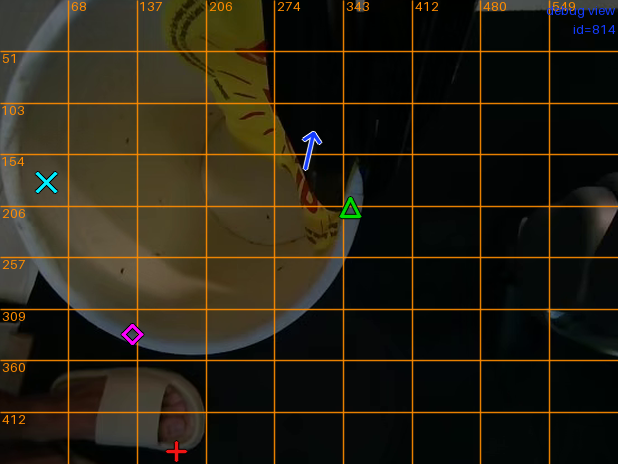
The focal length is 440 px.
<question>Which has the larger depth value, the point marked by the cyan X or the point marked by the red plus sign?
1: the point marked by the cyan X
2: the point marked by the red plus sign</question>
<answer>2</answer>
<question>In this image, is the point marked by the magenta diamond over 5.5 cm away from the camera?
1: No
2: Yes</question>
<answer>2</answer>
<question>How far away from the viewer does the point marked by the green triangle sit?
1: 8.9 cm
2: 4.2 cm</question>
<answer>1</answer>
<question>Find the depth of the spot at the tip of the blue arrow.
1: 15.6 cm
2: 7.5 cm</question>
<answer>2</answer>
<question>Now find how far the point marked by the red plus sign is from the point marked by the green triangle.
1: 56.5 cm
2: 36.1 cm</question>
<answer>1</answer>
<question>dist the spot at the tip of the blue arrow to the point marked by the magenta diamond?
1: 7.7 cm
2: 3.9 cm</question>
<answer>1</answer>
